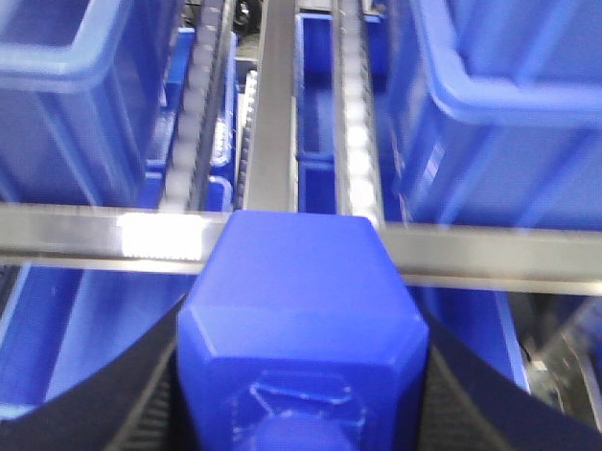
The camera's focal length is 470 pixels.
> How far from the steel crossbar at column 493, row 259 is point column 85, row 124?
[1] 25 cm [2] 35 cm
[2]
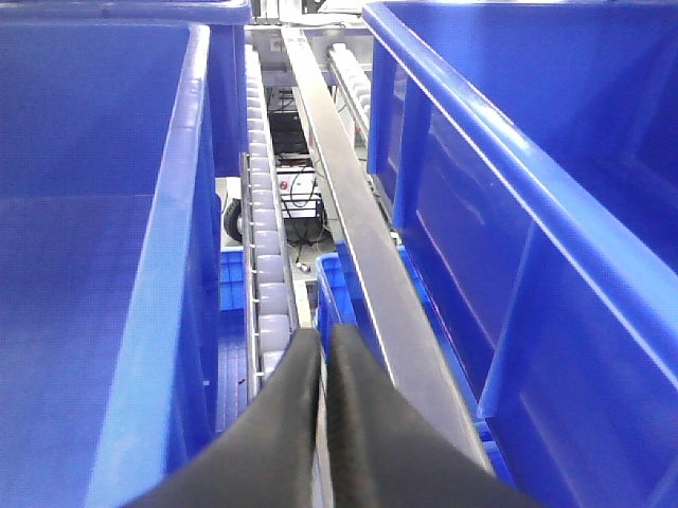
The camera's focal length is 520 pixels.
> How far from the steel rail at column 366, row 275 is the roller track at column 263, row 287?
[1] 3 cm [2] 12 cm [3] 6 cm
[2]
